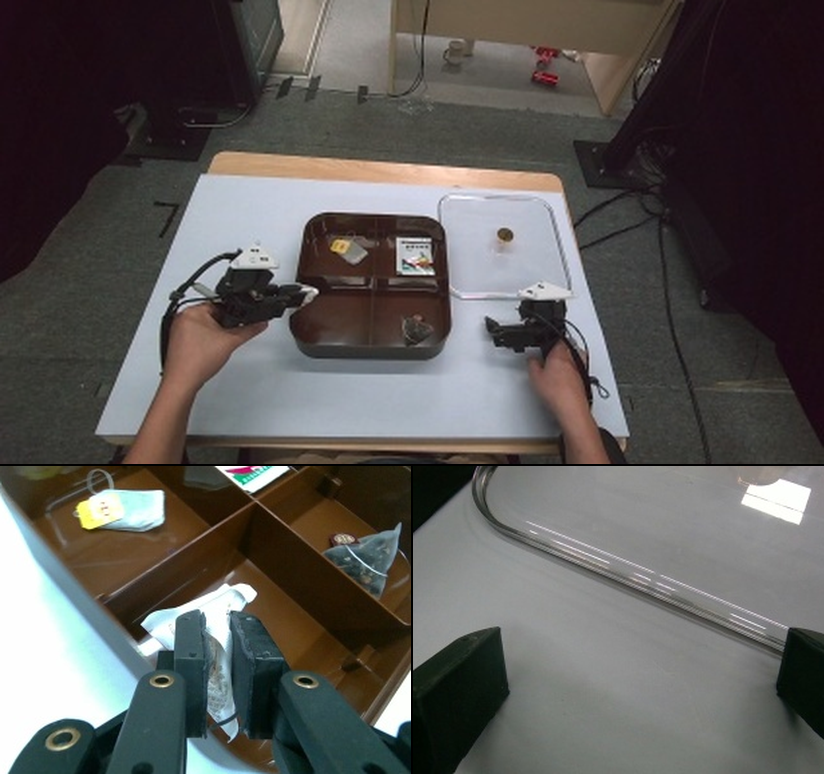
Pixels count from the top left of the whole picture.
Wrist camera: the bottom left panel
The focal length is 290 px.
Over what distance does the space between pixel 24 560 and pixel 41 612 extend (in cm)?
4.5

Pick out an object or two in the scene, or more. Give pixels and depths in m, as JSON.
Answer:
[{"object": "yellow tag", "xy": [95, 513], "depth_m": 0.220}, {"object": "dark pyramid tea bag", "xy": [367, 560], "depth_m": 0.231}, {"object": "white paper sachet", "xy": [210, 608], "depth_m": 0.112}]

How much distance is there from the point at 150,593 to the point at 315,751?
0.456 ft

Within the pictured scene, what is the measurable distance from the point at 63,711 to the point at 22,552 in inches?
4.70

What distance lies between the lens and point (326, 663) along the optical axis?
0.678 ft

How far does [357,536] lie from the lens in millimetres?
268

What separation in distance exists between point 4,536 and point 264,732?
225 mm

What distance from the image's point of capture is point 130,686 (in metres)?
0.177

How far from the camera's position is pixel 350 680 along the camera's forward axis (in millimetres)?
188

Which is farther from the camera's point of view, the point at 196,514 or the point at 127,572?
the point at 196,514

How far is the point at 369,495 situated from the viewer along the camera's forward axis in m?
0.264

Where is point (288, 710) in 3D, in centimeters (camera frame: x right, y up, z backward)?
(1.9, -2.1, -6.7)

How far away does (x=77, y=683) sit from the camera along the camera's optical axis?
17.2cm

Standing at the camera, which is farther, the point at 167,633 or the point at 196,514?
the point at 196,514

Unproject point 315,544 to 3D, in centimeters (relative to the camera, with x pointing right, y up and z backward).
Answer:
(9.4, 6.5, -25.4)

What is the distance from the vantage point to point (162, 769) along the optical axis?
47 mm

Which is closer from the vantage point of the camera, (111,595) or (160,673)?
(160,673)

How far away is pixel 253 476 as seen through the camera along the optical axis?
272 mm
